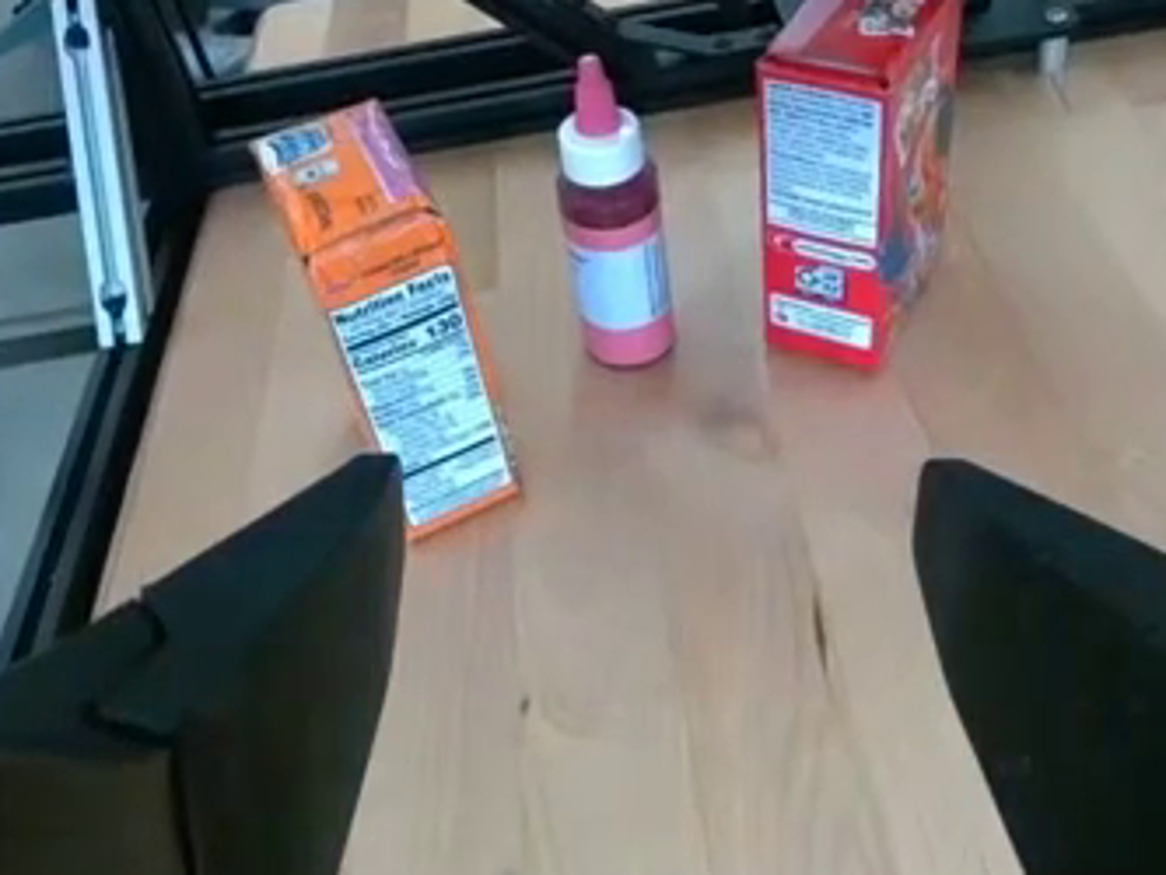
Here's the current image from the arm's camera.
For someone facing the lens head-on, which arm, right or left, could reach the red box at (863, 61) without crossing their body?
left

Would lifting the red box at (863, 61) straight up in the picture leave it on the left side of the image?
no

